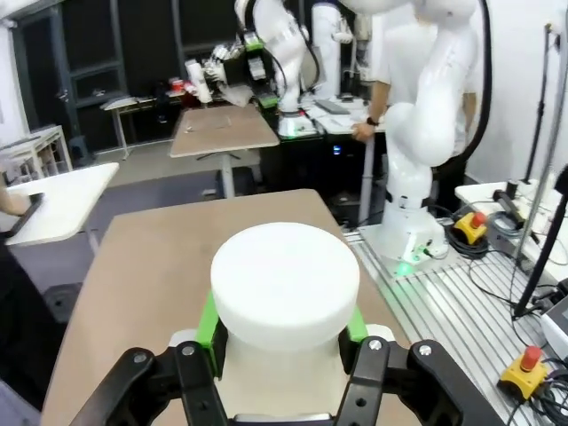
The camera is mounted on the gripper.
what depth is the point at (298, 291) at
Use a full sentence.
The point at (298, 291) appears at a camera distance of 0.10 m.
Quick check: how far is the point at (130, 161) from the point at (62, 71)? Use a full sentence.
The direct distance between the point at (130, 161) and the point at (62, 71) works out to 1.91 m.
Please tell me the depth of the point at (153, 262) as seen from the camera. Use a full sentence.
The distance between the lens and the point at (153, 262) is 0.67 m.
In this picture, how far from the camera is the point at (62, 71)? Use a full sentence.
The distance between the lens and the point at (62, 71) is 3.56 m.
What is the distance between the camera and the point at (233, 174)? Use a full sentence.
In this image, the depth of the point at (233, 174) is roughly 2.27 m.
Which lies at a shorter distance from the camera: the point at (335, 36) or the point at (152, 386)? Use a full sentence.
For the point at (335, 36) versus the point at (152, 386), closer to the camera is the point at (152, 386).
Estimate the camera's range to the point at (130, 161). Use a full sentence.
The photo places the point at (130, 161) at a depth of 3.78 m.
